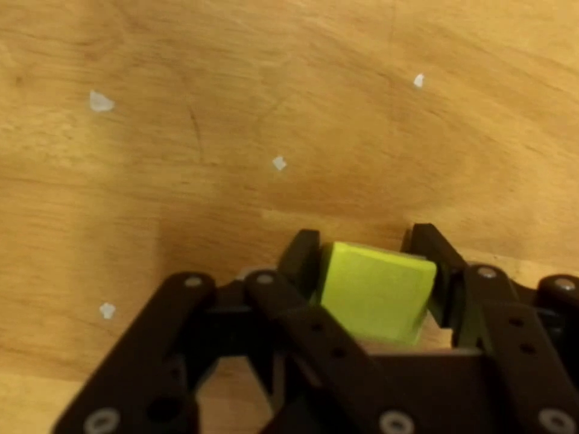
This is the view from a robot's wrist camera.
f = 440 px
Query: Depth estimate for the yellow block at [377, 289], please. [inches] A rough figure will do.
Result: 6 inches
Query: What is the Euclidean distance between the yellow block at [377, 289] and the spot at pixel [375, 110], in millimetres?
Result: 65 millimetres
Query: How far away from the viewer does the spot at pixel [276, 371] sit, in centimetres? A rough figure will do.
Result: 11 centimetres
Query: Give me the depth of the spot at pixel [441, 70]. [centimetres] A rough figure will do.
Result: 16 centimetres
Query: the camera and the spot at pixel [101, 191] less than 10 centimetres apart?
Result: No
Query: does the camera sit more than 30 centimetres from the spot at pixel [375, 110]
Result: No
